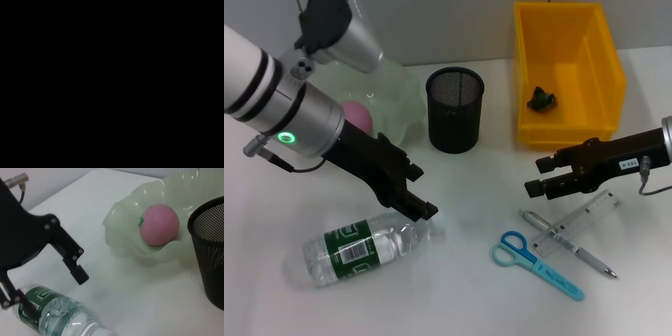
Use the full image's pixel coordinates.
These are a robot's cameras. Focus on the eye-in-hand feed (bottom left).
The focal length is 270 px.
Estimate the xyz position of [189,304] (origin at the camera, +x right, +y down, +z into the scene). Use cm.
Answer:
(9.5, 6.5, 34.0)

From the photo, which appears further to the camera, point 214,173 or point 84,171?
point 84,171

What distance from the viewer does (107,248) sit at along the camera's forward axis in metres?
0.50

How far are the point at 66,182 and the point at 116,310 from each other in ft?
1.90

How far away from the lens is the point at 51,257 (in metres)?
0.55

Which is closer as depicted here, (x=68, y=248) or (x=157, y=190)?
(x=68, y=248)

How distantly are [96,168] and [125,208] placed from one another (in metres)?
0.42

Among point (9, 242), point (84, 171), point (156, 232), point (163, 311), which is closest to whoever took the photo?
point (9, 242)

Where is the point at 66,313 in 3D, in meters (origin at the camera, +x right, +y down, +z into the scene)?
(-0.055, 0.074, 0.329)

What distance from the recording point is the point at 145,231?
1.400 feet

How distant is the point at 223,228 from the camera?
0.33 meters

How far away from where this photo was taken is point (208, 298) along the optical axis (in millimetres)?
334

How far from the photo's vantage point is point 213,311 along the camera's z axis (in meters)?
0.32

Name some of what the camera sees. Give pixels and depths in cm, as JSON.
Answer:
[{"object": "bottle", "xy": [62, 325], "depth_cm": 32.4}]

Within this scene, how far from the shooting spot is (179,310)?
338 millimetres

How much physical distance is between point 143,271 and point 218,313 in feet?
0.43

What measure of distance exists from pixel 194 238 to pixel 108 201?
40.3cm

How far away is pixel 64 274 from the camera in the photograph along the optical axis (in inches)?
19.20
